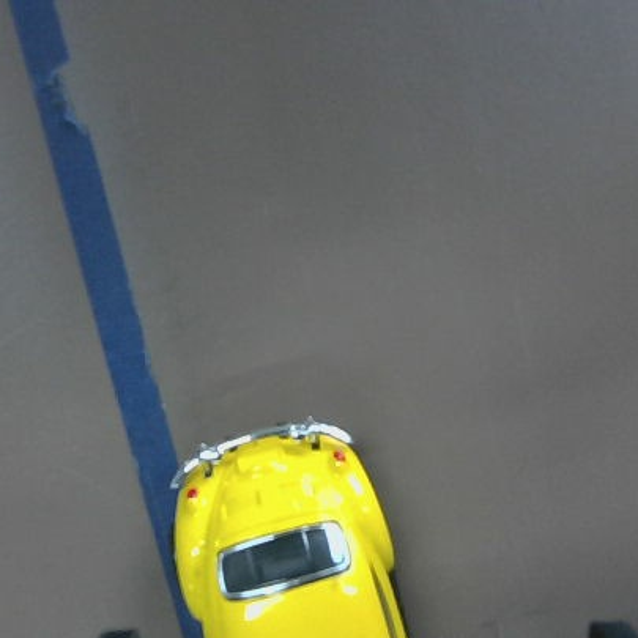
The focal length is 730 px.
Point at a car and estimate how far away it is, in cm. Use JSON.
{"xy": [282, 547], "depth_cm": 14.8}
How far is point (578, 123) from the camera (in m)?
0.174
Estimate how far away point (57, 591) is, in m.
0.178
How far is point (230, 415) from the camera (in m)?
0.177
